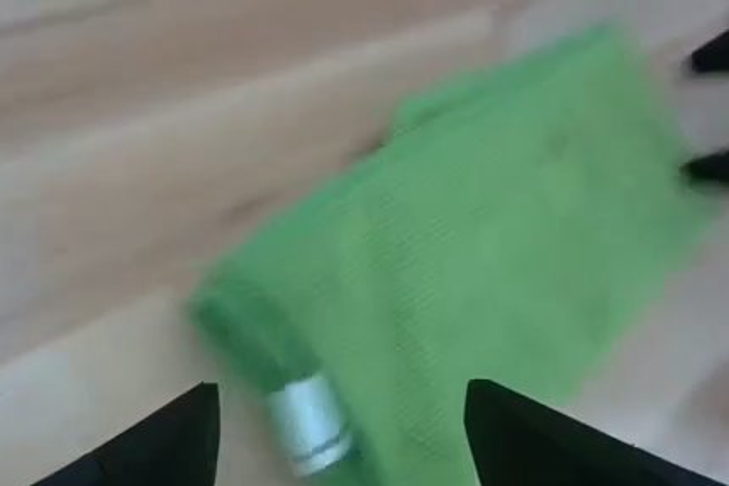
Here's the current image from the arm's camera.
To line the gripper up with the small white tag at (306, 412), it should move 6 mm left and 18 mm down.
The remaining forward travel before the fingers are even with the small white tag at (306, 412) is 28 mm.
